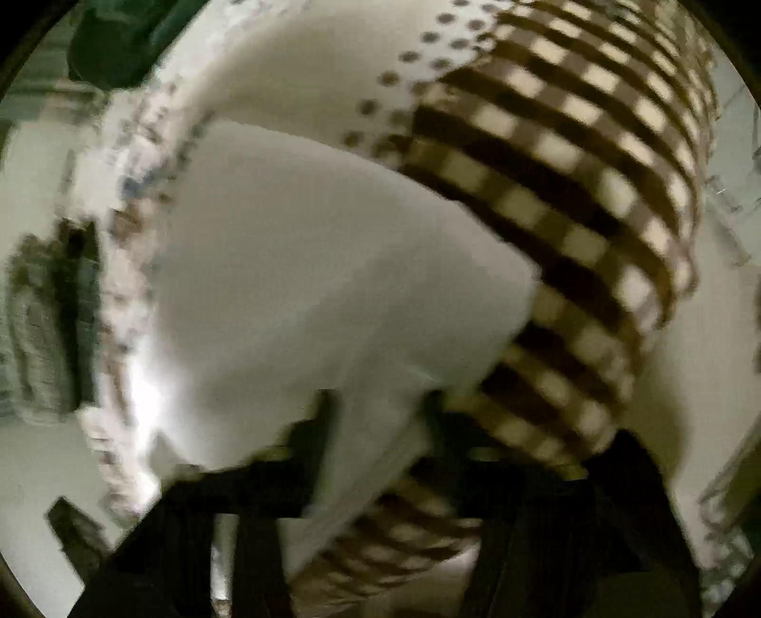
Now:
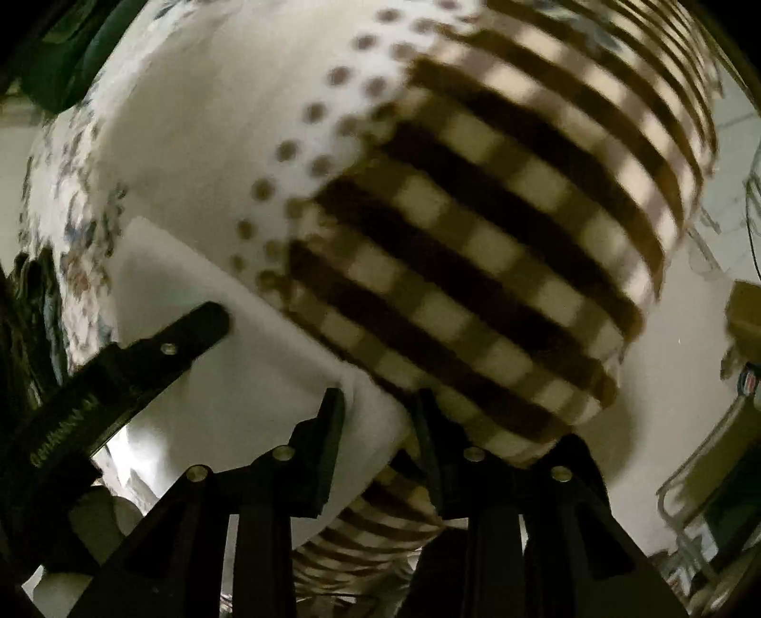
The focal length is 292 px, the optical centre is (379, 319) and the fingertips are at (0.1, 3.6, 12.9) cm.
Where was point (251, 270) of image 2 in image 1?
[367, 142]
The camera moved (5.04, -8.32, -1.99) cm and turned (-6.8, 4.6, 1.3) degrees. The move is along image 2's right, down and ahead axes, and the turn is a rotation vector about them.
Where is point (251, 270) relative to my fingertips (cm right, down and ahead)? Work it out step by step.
Match in image 1: (367, 142)
Lens distortion: too large to triangulate
Estimated depth ≈ 14.0 cm
Right of the camera ≈ -6.7 cm
Down from the camera ≈ -2.5 cm
From the fingertips = (right, down, depth) − fingertips = (-6.7, -2.5, 14.0) − (0.1, 3.6, 12.9) = (-6.8, -6.1, 1.1) cm
If I closed now, would that point be between the fingertips? no
